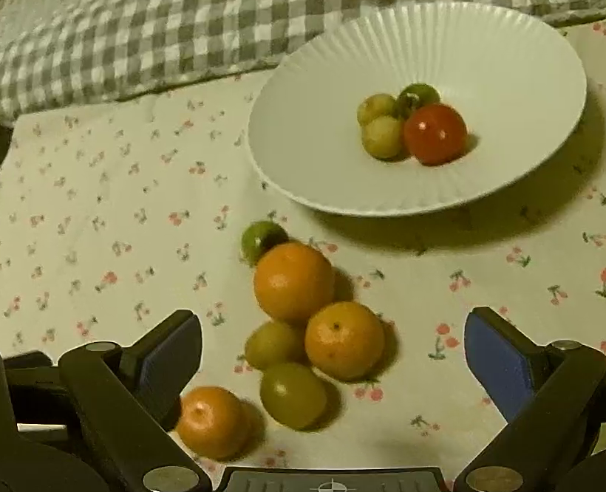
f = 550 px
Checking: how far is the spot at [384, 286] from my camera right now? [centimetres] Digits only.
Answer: 28.2
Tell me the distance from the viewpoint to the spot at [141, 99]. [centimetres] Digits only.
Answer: 49.2
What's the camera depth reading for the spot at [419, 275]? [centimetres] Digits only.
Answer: 27.8
